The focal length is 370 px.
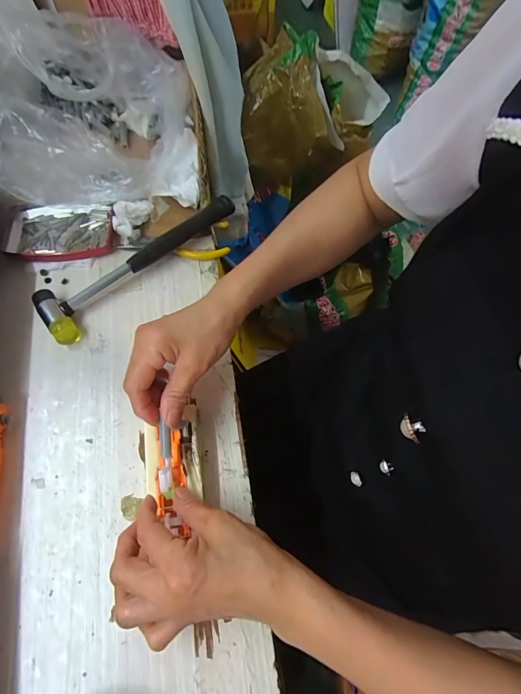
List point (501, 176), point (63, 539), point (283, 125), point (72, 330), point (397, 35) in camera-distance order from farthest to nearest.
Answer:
point (397, 35) > point (283, 125) > point (72, 330) > point (63, 539) > point (501, 176)

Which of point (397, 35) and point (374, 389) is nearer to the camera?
point (374, 389)

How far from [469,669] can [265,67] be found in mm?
1141

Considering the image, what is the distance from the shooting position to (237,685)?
0.811 feet

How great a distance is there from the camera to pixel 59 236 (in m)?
0.41

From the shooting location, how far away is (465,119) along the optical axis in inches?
8.86

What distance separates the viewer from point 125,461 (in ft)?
1.02

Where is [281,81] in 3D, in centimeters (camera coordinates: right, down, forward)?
(3.7, -54.8, 78.9)

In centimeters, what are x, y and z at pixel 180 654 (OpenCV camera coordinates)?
(-5.9, 22.5, 25.3)

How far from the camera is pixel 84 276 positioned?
39.7 centimetres

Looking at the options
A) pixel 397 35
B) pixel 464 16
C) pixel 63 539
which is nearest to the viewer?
pixel 63 539

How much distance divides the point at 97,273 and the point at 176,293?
9.8cm

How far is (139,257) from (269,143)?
0.56 m

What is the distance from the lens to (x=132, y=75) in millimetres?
457

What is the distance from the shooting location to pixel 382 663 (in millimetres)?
207

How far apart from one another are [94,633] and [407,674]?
214 millimetres

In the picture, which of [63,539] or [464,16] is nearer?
[63,539]

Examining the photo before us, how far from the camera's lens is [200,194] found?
41.2 centimetres

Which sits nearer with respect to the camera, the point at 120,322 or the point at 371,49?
the point at 120,322

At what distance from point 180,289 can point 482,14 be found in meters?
1.52

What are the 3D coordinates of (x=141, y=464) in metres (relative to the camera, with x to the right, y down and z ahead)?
(-0.107, 0.104, 0.310)

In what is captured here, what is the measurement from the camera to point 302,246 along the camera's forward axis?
325 millimetres

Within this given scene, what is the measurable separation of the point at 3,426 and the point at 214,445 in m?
0.19
